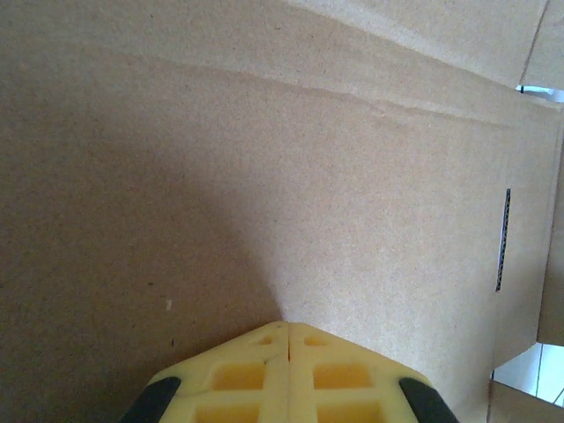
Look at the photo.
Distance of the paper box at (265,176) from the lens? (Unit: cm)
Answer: I'd say 9 cm.
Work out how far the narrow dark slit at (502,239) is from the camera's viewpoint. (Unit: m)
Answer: It's roughly 0.19 m from the lens.
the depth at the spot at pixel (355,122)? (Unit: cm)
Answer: The camera is 11 cm from the spot at pixel (355,122).
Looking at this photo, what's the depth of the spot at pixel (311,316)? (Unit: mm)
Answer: I'd say 104 mm.
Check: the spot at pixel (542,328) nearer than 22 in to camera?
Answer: yes
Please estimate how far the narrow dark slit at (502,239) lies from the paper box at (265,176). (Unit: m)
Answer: It's about 0.17 m.
